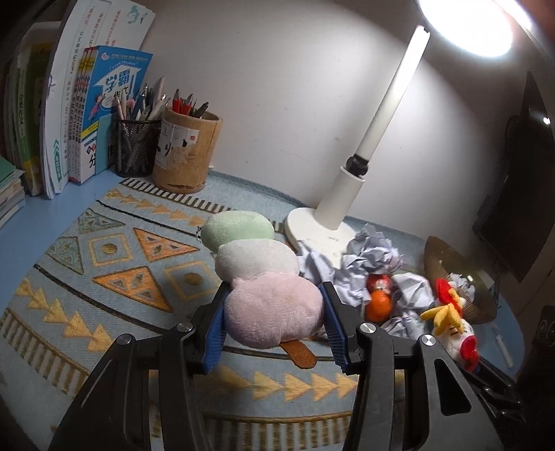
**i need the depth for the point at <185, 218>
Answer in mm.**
approximately 266 mm

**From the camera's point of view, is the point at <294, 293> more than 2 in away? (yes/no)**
yes

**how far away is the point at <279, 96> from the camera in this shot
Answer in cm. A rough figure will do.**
approximately 31 cm

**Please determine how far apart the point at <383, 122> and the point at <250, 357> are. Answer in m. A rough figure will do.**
approximately 0.34 m

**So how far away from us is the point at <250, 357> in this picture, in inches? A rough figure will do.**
approximately 6 in

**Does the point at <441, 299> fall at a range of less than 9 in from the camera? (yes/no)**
yes

